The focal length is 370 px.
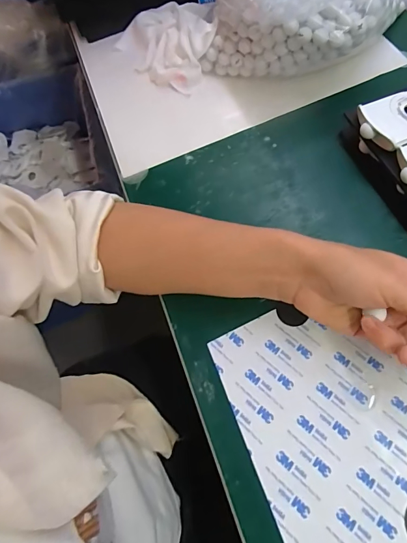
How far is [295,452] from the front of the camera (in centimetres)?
28.9

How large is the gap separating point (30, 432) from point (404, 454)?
248 millimetres

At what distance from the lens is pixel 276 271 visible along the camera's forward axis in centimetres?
27.0

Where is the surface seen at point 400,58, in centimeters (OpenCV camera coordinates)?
(25.1, -27.1, 38.8)

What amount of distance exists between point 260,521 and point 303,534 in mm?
29

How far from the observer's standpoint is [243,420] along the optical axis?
30.4 cm

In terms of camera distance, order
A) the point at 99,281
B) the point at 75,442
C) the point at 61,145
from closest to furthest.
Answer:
the point at 75,442, the point at 99,281, the point at 61,145

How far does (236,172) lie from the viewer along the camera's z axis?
1.247 ft

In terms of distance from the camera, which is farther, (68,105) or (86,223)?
(68,105)

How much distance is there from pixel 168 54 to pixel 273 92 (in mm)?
143

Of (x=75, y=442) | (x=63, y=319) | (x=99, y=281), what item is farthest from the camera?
(x=63, y=319)

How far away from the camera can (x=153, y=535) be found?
1.335 ft

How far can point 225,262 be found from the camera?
0.284 metres

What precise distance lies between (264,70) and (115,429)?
1.412 ft

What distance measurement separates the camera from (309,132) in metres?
0.386

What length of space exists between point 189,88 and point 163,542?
1.567 feet

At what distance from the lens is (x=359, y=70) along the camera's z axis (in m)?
0.397

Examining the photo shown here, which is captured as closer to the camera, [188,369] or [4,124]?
[188,369]

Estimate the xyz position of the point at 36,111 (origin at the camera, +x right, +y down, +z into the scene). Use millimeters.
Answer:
(-427, -429, 964)

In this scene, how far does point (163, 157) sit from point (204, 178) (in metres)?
0.059

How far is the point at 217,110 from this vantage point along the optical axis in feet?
1.350

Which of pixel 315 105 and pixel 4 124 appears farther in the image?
pixel 4 124

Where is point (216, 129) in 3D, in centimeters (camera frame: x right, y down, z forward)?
(1.7, -16.8, 40.3)
